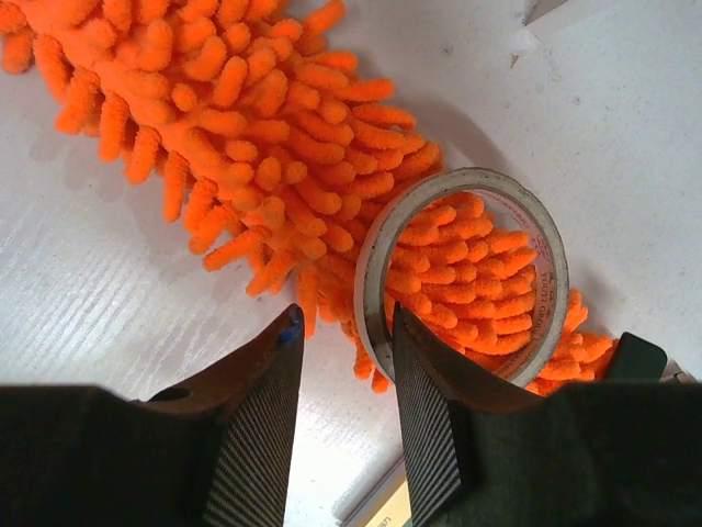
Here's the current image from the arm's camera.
Identify the one closer to the camera: the point at column 682, row 261 or the point at column 29, row 250.
point at column 29, row 250

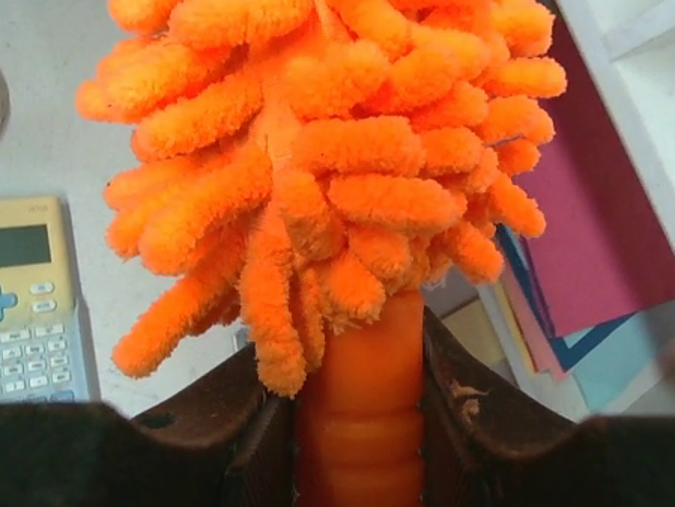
Identify the one closer to the camera: the point at column 96, row 9 or the point at column 8, row 328.
point at column 8, row 328

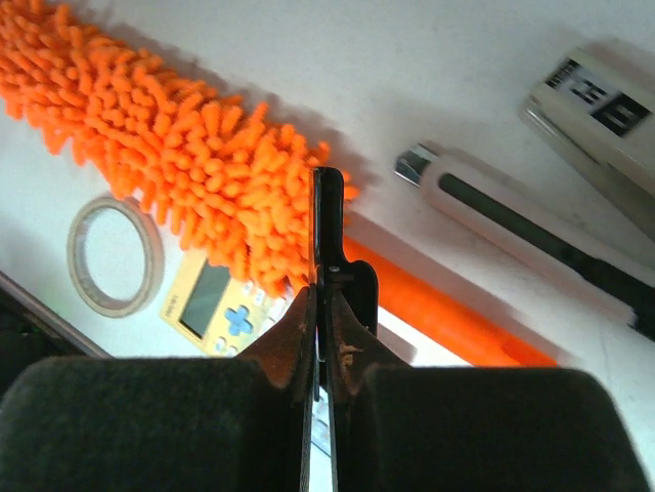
Identify the one closer to the camera: the point at column 304, row 320 or the point at column 503, row 34.
point at column 304, row 320

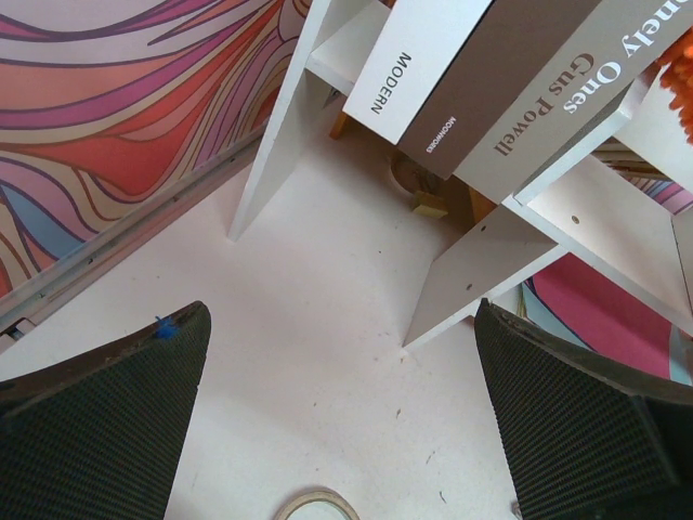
Identify the one closer to the camera: the point at column 357, row 456 or the point at column 641, row 70.
point at column 641, row 70

